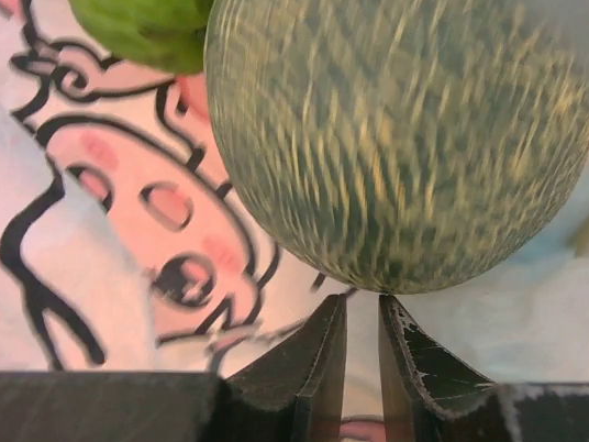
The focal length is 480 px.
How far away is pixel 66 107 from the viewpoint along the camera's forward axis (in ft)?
0.666

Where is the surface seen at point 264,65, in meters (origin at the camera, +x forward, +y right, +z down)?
(0.101, -0.006, -0.032)

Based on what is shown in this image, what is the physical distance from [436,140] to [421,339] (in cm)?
4.2

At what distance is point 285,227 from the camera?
11.5cm

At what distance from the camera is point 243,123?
0.107 meters

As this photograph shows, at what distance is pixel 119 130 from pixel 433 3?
0.473ft

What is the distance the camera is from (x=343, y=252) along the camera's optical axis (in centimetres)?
11.1

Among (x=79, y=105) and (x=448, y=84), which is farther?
(x=79, y=105)

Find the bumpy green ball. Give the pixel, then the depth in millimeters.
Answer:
(402, 120), 93 millimeters

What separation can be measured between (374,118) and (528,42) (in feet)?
0.116

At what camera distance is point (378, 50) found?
9.2 cm

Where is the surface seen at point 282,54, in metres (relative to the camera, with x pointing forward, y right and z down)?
(0.099, -0.002, -0.034)

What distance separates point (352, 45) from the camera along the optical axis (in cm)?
9.3

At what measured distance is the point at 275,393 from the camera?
75 millimetres

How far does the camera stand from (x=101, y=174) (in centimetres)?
19.7

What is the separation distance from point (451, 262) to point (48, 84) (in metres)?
0.177

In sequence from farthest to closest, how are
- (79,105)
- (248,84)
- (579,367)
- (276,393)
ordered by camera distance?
(79,105)
(579,367)
(248,84)
(276,393)
